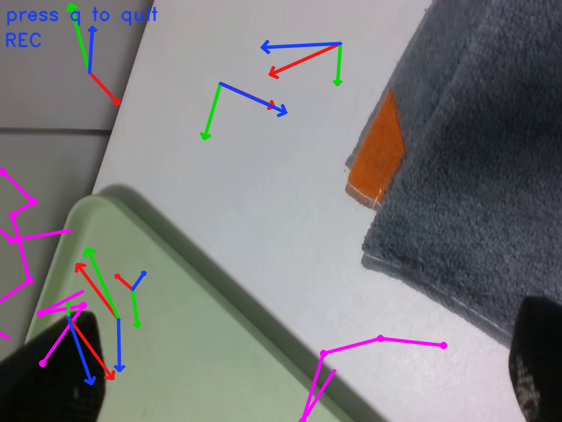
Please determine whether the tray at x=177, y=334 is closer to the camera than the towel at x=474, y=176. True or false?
false
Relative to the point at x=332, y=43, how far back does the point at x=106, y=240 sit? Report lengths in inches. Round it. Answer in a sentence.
Depth difference is 4 inches.
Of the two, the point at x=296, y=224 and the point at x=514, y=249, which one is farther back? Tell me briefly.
the point at x=296, y=224
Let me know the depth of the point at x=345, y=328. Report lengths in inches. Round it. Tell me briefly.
11 inches, roughly.
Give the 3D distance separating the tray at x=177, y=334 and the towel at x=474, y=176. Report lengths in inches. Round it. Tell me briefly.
About 8 inches, straight-line.
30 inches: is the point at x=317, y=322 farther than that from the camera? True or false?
false
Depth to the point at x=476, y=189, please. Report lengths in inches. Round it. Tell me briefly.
Somewhere near 8 inches.
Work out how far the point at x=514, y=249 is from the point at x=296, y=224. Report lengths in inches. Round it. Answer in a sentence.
It comes to 4 inches.
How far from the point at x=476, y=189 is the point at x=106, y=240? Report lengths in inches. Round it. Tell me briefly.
Looks like 10 inches.
